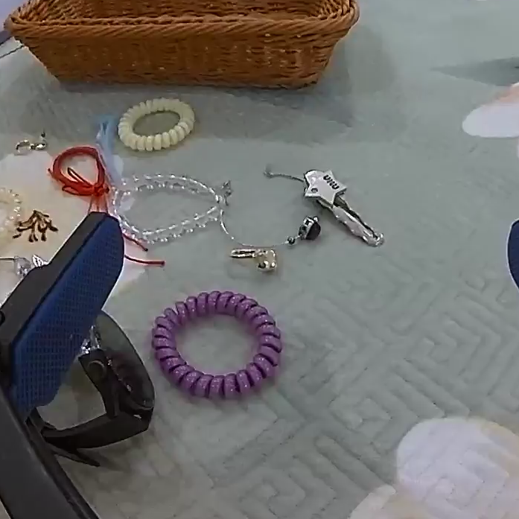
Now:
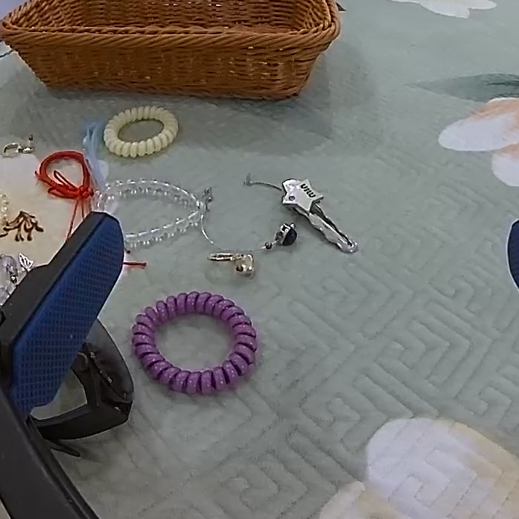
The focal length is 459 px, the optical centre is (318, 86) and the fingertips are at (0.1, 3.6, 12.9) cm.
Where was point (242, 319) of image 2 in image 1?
[266, 319]
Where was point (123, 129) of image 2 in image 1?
[138, 122]
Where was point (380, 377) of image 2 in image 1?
[410, 375]
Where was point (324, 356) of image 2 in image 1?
[352, 354]
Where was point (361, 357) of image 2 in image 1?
[391, 354]
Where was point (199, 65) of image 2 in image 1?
[214, 54]
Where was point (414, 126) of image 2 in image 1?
[437, 112]
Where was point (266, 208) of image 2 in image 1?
[288, 201]
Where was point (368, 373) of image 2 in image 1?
[398, 371]
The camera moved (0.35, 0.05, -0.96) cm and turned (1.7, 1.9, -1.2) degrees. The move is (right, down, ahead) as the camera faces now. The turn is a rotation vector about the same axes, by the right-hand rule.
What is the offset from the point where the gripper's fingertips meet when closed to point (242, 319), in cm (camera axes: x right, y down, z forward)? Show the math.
In image 1: (266, 319)
Lens distortion: too large to triangulate
Depth ≈ 18.1 cm
Right of the camera ≈ -3.3 cm
Down from the camera ≈ 10.2 cm
Offset = (right, down, depth) - fingertips = (-3.3, 10.2, 18.1) - (0.1, 3.6, 12.9) = (-3.4, 6.6, 5.2) cm
Between the fingers? no
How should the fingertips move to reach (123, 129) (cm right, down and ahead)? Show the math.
In image 1: (138, 122)
Lens distortion: too large to triangulate
Depth ≈ 31.2 cm
Right of the camera ≈ -14.2 cm
Down from the camera ≈ 3.1 cm
Offset = (right, down, depth) - fingertips = (-14.2, 3.1, 31.2) - (0.1, 3.6, 12.9) = (-14.3, -0.5, 18.3) cm
Between the fingers? no
